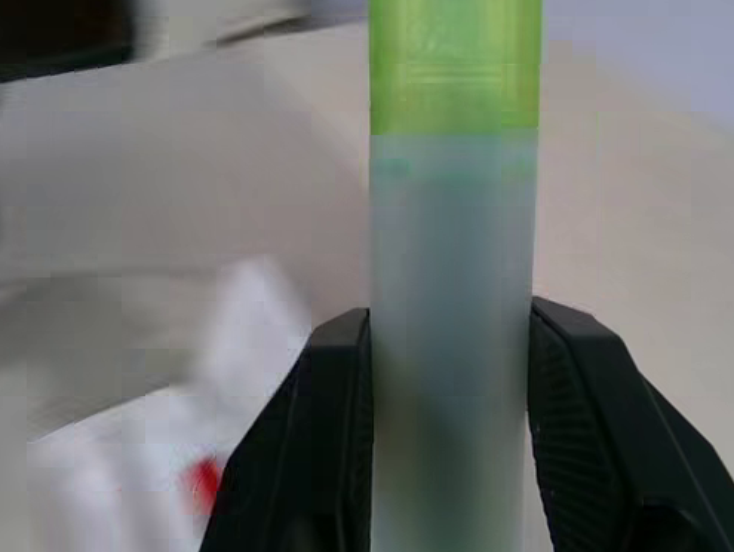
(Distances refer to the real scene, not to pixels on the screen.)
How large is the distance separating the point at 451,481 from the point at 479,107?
5.5 centimetres

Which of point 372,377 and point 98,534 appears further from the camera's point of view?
point 98,534

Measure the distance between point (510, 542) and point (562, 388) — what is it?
0.037 m

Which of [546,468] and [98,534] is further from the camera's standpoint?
[98,534]

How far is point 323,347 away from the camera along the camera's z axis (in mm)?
76

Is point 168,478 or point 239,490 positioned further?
point 168,478

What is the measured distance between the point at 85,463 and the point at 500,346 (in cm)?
27.3

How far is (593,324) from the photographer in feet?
0.253

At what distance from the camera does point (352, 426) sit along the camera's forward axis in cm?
6.5

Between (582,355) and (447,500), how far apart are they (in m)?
0.034

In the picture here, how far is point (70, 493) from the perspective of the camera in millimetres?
282

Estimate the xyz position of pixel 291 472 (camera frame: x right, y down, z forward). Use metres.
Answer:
(-0.008, 0.021, 0.062)

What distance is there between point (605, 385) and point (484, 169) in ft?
0.106

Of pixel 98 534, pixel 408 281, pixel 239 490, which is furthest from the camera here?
pixel 98 534

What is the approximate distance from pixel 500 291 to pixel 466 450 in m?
0.025

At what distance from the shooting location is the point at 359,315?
0.294ft

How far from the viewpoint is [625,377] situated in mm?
67

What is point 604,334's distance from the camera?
7.3 cm

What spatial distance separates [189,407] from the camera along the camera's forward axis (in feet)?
1.029

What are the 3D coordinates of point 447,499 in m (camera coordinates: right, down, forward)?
(0.012, 0.034, 0.088)

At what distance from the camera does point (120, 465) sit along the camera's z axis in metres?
0.290

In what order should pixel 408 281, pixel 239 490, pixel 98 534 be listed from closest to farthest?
1. pixel 239 490
2. pixel 408 281
3. pixel 98 534

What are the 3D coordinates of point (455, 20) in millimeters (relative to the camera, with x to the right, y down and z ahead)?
(12, -35, 78)
